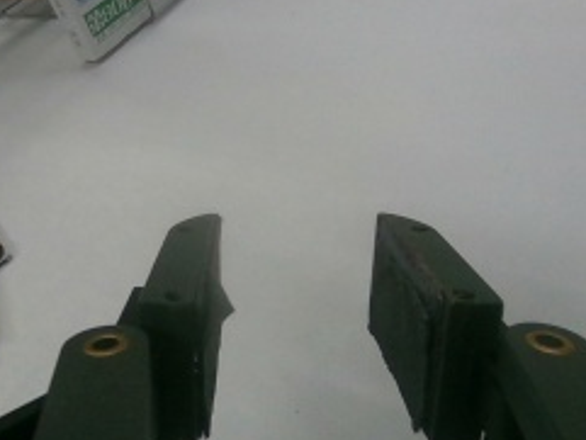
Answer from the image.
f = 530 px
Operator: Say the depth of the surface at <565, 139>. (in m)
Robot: 0.188 m
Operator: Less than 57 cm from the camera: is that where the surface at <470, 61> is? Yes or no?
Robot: Yes
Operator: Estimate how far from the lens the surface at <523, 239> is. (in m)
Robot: 0.164 m
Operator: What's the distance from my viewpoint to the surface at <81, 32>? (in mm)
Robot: 290 mm
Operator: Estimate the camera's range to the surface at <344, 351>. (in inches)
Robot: 5.9 in
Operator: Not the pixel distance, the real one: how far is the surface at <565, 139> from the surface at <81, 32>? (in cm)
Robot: 24.9 cm
